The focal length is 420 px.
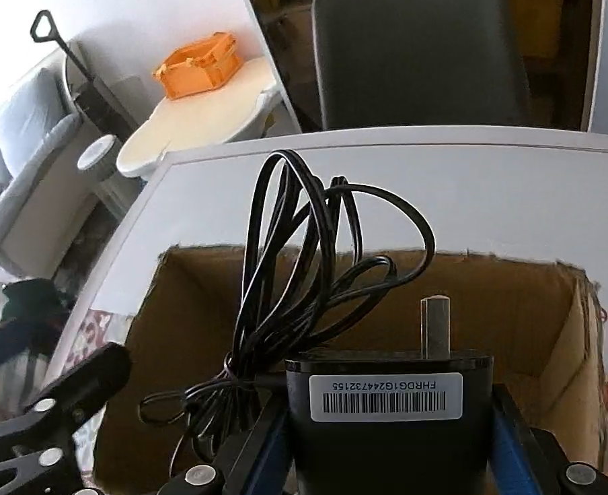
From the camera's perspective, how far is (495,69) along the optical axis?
648 mm

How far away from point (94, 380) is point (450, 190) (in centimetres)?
37.5

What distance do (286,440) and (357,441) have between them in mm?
19

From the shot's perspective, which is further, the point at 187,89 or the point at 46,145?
the point at 46,145

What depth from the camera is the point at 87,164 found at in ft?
4.601

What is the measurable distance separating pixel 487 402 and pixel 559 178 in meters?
0.374

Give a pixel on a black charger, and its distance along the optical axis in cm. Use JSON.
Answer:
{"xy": [387, 432], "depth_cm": 9.0}

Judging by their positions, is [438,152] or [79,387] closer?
[79,387]

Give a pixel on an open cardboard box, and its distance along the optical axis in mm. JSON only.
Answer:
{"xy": [579, 358], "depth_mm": 145}

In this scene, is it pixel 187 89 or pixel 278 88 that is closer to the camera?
pixel 278 88

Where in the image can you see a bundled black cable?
(303, 271)

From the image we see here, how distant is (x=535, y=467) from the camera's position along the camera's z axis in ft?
0.215

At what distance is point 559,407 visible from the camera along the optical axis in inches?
6.95

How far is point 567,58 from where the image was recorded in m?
0.847

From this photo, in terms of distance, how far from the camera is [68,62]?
1.603 m

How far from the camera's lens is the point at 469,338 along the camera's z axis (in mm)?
223

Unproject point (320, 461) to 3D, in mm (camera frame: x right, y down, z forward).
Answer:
(2, 53, 94)

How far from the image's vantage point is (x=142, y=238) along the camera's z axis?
0.554m

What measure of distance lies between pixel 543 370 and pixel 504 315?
0.248 feet

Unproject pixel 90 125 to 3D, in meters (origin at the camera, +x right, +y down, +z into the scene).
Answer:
(-1.087, -0.615, 1.818)
